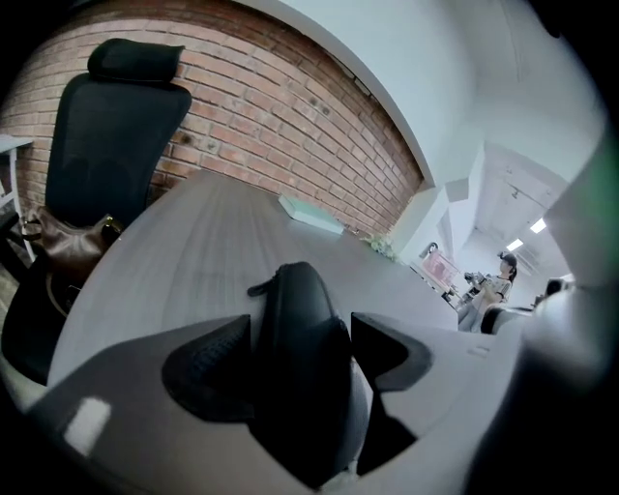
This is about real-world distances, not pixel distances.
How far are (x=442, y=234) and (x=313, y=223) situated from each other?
2.809 metres

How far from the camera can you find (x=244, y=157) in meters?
0.501

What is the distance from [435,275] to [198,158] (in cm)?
241.4

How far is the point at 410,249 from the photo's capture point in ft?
3.961

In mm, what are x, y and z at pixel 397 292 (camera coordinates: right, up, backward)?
(266, -138, -371)

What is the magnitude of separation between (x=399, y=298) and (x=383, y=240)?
1.305 ft

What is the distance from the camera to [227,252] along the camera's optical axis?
0.184m

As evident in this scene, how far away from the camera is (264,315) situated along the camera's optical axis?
0.134 meters

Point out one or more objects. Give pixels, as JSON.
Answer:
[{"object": "glasses case", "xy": [300, 358]}]

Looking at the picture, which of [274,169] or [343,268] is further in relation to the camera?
[274,169]

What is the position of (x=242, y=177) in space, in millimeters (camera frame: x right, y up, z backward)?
(-262, 278, -542)

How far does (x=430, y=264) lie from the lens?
1.680 meters

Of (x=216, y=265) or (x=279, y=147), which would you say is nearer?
(x=216, y=265)

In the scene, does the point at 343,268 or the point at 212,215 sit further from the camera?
the point at 343,268

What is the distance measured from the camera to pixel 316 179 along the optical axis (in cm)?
68.5

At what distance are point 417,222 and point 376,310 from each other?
1.192m

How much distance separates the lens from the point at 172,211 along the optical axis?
18.5 centimetres

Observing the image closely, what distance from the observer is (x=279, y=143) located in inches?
20.61
